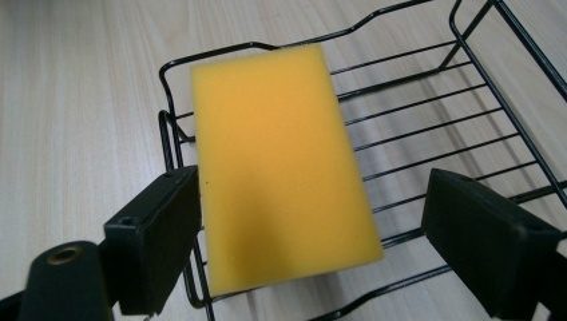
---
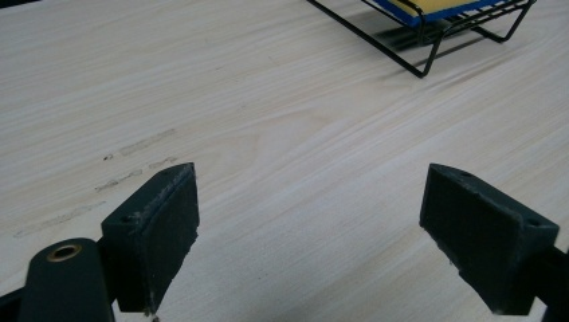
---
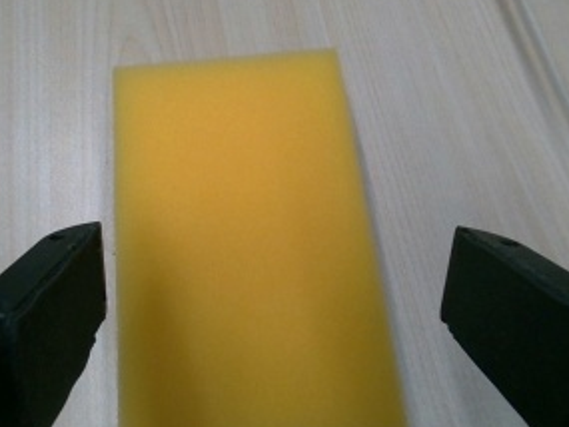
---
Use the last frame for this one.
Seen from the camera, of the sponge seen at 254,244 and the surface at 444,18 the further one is the surface at 444,18.
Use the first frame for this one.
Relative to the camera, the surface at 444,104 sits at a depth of 21.3 centimetres.
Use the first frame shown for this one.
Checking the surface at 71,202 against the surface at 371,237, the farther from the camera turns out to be the surface at 71,202.
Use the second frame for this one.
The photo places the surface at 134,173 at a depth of 19.4 centimetres.
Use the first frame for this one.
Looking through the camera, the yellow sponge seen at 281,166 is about 13.0 centimetres away.
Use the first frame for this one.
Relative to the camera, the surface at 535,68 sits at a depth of 22.1 centimetres.
